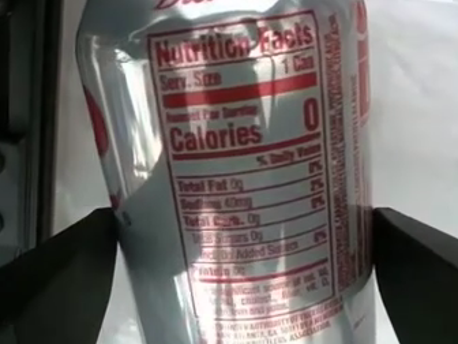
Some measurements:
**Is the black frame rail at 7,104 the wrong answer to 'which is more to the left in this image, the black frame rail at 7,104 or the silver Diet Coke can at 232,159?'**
no

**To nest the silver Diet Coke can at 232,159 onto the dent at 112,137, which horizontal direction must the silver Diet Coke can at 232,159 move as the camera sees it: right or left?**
left

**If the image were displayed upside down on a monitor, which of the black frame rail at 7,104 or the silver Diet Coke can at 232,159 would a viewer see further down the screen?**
the black frame rail

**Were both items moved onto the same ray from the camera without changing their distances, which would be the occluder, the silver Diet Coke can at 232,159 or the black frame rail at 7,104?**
the silver Diet Coke can

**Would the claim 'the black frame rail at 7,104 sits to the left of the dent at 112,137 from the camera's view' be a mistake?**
no

